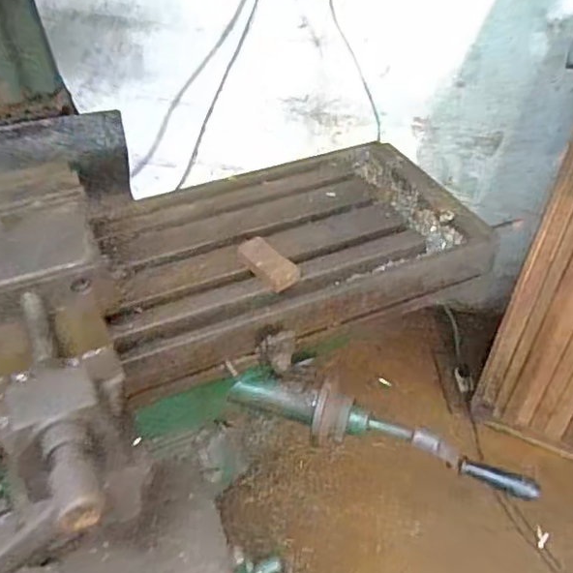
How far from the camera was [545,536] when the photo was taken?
4.911 ft

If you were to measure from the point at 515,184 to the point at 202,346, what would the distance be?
1322mm

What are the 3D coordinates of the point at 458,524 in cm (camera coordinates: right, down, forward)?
(41.0, 56.8, 149.2)

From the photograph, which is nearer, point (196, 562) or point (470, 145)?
point (196, 562)

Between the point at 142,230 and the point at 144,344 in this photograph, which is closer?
the point at 144,344

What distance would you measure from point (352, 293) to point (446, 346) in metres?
1.212

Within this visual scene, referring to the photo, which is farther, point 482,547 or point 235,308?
point 482,547

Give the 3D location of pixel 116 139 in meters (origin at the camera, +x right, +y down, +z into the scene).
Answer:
(-0.278, -0.239, 1.031)

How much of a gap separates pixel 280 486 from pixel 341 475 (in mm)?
162

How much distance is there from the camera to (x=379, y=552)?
1.463 meters

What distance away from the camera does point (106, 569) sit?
61.9 centimetres

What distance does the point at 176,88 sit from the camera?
6.134 feet

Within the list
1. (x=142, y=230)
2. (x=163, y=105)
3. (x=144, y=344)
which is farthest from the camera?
(x=163, y=105)

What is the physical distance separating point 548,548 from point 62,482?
141.5cm

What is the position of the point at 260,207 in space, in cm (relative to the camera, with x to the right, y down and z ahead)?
(-3.3, -10.1, 81.1)

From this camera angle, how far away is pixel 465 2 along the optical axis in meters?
1.511

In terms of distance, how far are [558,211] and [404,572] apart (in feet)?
2.922

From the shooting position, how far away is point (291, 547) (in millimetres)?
1474

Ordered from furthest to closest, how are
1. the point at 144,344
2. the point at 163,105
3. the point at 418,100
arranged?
1. the point at 163,105
2. the point at 418,100
3. the point at 144,344

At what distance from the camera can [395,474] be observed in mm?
1554

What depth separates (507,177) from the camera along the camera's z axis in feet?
5.622

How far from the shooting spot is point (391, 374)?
187.8 centimetres

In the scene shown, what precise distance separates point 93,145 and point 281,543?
3.339 feet
